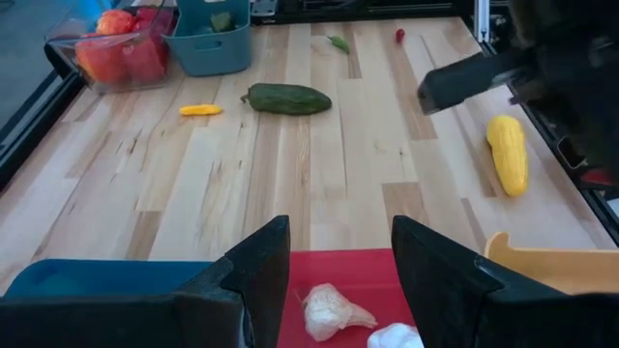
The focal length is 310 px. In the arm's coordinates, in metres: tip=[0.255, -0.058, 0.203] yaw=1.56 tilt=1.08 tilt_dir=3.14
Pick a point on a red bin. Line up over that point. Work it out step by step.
Red bin: pixel (376, 266)
Where the gripper would land: below the image
Gap right in the image ≈ 0.044 m
Gap up in the image ≈ 0.066 m
Image right, in the arm's axes = (cos(yaw), sin(yaw)) = (cos(1.56), sin(1.56)) = (0.011, 1.000)
Image up, in the arm's axes = (-sin(yaw), cos(yaw)) = (-1.000, 0.011)
Move = gap right · image right + gap up · image up = 0.044 · (0.011, 1.000) + 0.066 · (-1.000, 0.011) = (-0.066, 0.045) m
Target = tip + move = (0.255, -0.058) + (-0.066, 0.045) = (0.189, -0.013) m
Length of the move = √((-0.066)² + 0.045²) = 0.080 m
Lined up before the move (within 0.02 m)? 0.080 ≥ 0.02, so no
